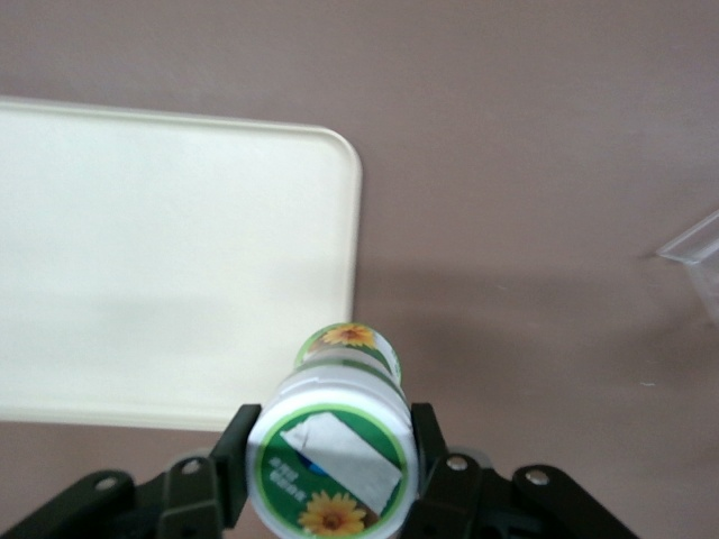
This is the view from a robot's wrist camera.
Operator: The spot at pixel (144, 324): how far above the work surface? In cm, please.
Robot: 0.0 centimetres
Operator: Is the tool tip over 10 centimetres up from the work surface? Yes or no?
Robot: Yes
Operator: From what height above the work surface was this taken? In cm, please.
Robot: 36.9 centimetres
